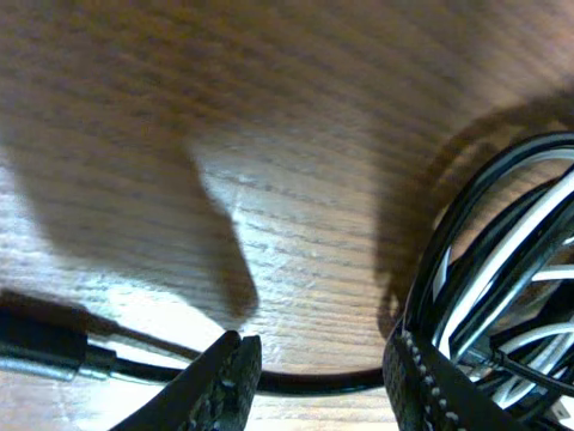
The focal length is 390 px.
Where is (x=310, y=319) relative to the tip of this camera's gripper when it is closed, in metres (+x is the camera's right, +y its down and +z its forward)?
(-0.002, -0.005, 0.011)

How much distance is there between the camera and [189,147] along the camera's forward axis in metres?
0.07

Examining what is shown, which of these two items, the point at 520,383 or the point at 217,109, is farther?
the point at 520,383

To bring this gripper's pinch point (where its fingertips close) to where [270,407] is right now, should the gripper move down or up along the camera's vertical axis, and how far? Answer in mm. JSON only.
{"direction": "down", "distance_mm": 28}

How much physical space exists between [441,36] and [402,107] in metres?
0.01

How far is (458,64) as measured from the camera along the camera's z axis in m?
0.07

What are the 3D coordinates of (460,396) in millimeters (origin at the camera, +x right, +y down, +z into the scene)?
(28, 29, 60)

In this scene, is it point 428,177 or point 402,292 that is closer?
point 428,177

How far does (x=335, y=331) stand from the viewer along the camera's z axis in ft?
0.37

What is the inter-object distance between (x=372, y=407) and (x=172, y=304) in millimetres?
93

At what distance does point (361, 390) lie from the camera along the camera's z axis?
0.425ft

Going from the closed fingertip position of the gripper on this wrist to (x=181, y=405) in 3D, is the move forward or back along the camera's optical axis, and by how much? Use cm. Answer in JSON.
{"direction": "back", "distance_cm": 3.3}

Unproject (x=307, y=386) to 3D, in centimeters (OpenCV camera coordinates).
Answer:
(0.7, 5.4, 12.2)

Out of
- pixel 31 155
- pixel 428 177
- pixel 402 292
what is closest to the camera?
pixel 31 155

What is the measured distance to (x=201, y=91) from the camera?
0.07 m

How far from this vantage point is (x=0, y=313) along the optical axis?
83 mm

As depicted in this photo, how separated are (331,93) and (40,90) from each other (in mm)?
47

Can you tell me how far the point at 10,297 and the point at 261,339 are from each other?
5.7cm

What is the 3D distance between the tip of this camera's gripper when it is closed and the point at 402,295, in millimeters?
32

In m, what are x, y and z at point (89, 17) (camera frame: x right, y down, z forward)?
(-0.028, -0.028, 0.058)

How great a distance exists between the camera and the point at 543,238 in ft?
0.26

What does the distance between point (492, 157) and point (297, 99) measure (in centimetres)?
5.1

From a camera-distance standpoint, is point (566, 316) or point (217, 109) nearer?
point (217, 109)

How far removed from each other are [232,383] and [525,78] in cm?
9.1

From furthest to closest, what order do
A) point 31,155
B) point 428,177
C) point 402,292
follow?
1. point 402,292
2. point 428,177
3. point 31,155

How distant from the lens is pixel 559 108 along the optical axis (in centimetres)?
8.5

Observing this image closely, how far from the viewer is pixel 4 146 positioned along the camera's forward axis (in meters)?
0.07
